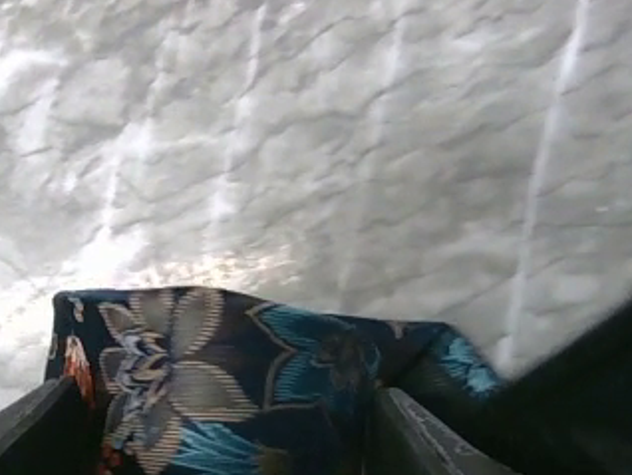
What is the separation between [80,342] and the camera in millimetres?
138

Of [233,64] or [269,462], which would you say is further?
[233,64]

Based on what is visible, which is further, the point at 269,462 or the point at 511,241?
the point at 511,241

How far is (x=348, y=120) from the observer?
19.5 centimetres

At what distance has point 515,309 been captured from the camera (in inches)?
7.26

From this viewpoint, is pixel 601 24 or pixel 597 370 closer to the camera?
pixel 597 370

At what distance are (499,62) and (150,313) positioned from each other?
10.7 cm

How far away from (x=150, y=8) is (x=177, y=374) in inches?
4.49

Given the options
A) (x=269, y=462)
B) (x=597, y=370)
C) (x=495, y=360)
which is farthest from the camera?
(x=495, y=360)

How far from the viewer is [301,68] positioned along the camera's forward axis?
19.8cm

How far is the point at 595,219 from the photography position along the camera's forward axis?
0.607ft

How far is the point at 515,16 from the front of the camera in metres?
0.193

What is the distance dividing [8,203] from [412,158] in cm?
10.6

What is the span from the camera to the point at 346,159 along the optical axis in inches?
7.62

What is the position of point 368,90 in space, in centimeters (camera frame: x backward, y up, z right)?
(-19.5, 3.5, 1.2)

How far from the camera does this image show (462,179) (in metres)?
0.190

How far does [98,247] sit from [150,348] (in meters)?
0.075

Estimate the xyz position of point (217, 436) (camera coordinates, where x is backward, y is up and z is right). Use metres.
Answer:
(-0.123, -0.032, -0.016)

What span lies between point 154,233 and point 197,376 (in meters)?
0.078

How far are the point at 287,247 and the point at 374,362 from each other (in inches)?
2.17

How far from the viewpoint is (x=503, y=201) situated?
0.616ft

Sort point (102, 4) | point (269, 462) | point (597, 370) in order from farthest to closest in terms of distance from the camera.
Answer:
point (102, 4), point (269, 462), point (597, 370)

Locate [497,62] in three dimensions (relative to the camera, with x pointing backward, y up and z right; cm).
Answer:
(-19.2, 4.1, 4.3)
